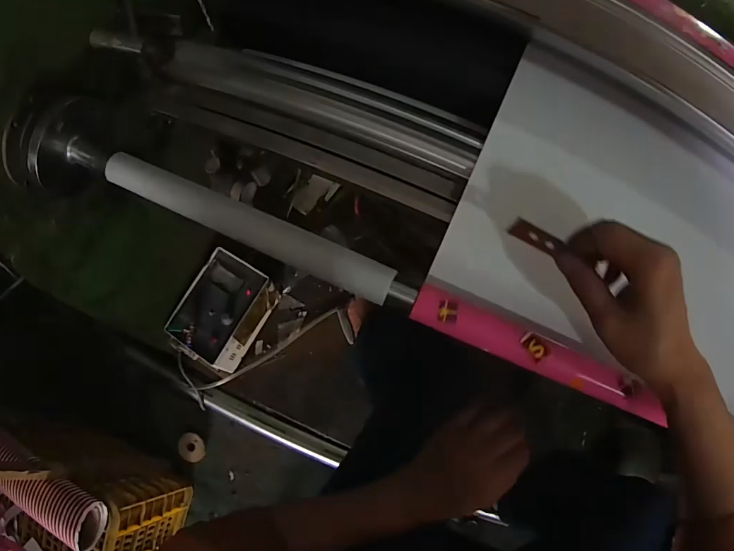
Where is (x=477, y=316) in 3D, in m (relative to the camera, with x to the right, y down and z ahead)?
(0.084, 0.031, 0.322)

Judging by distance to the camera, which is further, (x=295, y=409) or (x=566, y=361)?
(x=295, y=409)

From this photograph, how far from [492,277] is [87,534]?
774mm

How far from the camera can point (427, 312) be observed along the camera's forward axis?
1.017ft

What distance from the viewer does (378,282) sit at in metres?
0.316

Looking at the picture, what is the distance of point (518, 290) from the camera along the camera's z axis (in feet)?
1.100

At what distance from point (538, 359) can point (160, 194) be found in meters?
0.342

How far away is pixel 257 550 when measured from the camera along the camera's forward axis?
30.9 cm

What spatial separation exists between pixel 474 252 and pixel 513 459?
0.178 metres

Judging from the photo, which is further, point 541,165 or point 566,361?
point 541,165

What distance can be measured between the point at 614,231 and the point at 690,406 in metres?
0.125

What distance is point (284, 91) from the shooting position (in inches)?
16.12

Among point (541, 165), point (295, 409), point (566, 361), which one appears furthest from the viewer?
point (295, 409)

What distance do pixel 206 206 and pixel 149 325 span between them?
540 mm

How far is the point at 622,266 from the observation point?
231 millimetres

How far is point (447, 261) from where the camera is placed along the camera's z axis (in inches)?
13.60

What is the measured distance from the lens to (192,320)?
83.7 cm

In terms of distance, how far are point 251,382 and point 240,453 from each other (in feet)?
0.792

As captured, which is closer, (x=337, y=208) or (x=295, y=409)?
(x=295, y=409)

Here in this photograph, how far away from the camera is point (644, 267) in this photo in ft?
0.720

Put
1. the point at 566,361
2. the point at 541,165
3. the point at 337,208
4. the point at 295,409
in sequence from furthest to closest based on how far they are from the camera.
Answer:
the point at 337,208 > the point at 295,409 > the point at 541,165 > the point at 566,361

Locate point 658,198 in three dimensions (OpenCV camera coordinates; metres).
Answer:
(0.300, -0.084, 0.371)

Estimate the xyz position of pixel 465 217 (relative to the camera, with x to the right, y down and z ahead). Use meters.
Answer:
(0.082, -0.049, 0.355)
